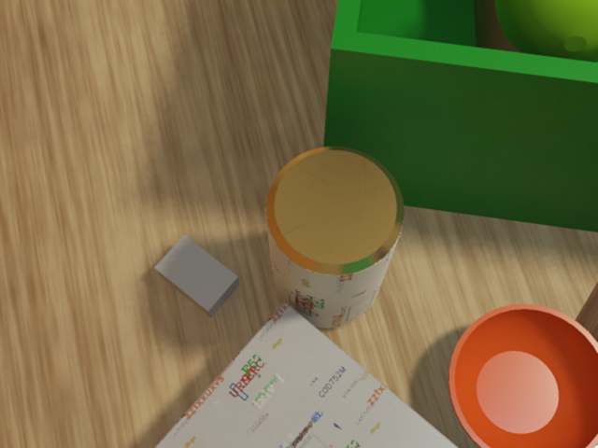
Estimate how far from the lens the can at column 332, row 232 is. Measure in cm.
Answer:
36.7 centimeters
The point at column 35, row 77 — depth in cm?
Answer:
53.4 centimeters
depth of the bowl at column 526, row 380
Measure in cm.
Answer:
46.1 centimeters
